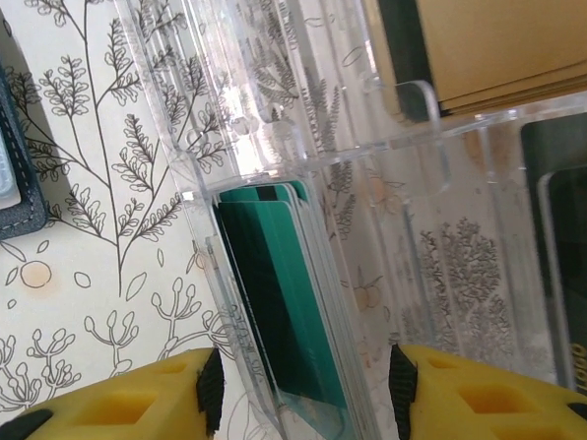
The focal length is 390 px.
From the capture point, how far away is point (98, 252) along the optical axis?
13.4cm

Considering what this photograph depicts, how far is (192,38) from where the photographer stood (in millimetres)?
136

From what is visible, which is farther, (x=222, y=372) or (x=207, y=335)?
(x=207, y=335)

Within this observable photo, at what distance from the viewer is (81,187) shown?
5.12 inches

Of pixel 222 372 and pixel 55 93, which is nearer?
pixel 222 372

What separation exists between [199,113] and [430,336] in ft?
0.473

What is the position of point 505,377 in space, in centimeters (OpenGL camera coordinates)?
(4.0, -3.0, -7.0)

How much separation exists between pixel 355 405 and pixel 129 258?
90 millimetres

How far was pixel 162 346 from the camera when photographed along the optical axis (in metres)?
0.144

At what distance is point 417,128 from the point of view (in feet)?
0.345

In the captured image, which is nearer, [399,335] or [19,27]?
[19,27]

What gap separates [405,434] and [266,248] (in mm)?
61

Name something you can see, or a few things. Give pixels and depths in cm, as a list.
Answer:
- teal cards [281, 308]: 12.4 cm

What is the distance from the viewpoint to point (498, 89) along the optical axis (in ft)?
0.283

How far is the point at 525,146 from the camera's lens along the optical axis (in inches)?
3.96

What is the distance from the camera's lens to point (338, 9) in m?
0.152

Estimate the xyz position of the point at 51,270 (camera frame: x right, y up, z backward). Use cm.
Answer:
(-8.1, -1.7, -13.0)

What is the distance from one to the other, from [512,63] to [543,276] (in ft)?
0.204
